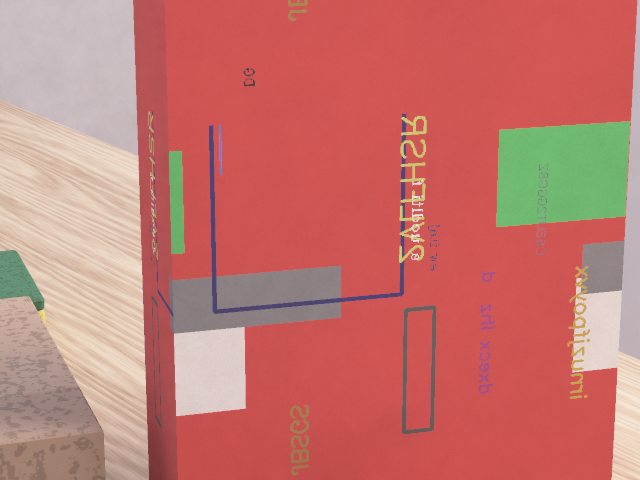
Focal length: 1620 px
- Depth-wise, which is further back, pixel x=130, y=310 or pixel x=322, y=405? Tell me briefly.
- Probably pixel x=130, y=310.
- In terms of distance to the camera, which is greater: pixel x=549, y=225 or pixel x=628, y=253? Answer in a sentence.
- It would be pixel x=628, y=253.
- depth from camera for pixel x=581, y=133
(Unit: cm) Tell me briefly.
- Roughly 59.2 centimeters.
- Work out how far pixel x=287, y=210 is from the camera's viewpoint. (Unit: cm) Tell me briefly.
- Estimated at 56.8 centimeters.
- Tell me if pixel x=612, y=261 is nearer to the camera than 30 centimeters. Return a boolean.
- false
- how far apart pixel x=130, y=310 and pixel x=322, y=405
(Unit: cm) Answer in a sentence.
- It's about 29.0 centimeters.
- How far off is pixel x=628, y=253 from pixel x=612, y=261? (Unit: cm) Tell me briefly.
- Approximately 157.4 centimeters.
